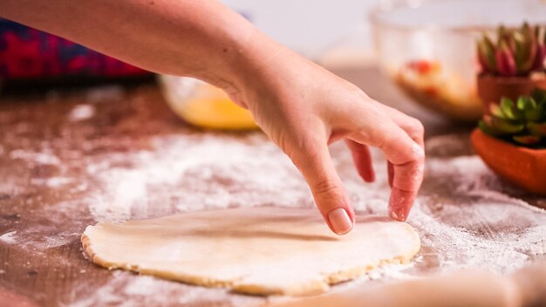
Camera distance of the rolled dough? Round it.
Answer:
88 centimeters
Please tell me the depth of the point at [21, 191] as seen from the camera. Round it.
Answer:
108 centimeters
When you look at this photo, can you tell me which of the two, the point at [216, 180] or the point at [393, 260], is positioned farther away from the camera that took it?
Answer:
The point at [216, 180]
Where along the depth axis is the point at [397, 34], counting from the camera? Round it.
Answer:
127 centimeters
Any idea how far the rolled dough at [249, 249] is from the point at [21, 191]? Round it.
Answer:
30 centimeters
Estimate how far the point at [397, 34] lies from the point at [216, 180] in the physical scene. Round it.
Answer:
31 centimeters
